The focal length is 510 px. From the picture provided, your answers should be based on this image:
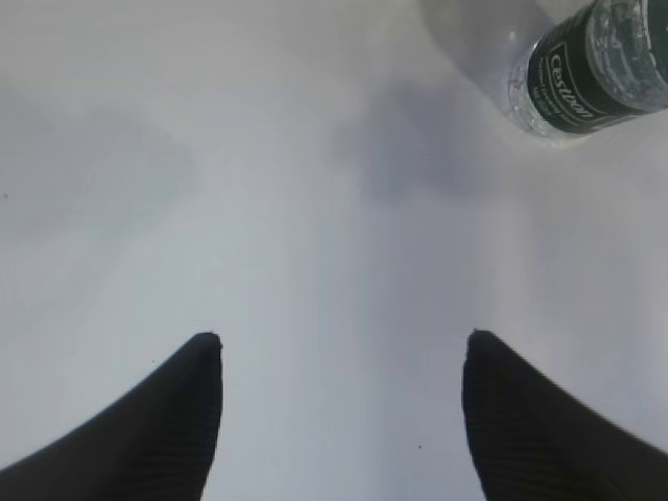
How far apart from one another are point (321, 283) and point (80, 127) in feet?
0.49

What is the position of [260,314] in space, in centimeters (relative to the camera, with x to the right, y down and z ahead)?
(-4.0, 4.4, 27.7)

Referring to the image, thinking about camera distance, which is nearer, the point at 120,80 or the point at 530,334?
the point at 120,80

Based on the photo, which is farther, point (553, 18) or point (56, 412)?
point (553, 18)

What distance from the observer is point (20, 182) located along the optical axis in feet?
0.86

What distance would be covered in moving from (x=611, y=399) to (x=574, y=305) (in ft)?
0.19

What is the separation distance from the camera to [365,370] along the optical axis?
0.28 metres

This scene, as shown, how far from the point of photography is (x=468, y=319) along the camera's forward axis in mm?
290

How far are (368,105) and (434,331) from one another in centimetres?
13.1

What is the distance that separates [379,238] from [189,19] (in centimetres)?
15.4

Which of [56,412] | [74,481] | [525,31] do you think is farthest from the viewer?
[525,31]

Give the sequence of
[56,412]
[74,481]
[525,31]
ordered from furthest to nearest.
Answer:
1. [525,31]
2. [56,412]
3. [74,481]

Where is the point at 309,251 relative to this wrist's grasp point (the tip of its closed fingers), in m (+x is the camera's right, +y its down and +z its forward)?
(-0.016, -0.022, 0.160)

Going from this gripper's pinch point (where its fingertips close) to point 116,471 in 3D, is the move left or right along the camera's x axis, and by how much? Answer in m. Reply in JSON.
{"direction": "left", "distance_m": 0.031}

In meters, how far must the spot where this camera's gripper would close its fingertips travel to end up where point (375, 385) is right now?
0.17

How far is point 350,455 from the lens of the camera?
0.928ft

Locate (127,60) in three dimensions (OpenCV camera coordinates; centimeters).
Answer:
(-10.7, -9.1, 26.9)

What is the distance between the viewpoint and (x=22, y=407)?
264mm

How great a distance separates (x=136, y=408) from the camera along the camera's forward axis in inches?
3.34

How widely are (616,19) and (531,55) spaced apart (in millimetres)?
67

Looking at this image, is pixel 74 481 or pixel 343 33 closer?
pixel 74 481

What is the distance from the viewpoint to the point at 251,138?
276mm

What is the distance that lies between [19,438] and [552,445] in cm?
27.9

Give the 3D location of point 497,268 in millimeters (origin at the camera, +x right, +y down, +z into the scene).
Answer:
(92, 20, 292)

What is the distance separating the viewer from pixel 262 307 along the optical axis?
27.7 centimetres

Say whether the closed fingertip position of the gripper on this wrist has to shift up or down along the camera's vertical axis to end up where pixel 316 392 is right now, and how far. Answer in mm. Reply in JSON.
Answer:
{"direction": "down", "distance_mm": 55}

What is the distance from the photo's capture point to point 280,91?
0.913 ft
